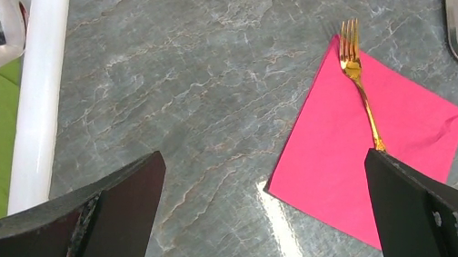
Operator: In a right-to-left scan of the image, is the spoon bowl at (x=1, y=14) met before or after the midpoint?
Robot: after
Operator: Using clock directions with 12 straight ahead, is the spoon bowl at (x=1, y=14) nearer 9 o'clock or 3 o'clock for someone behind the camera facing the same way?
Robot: 9 o'clock
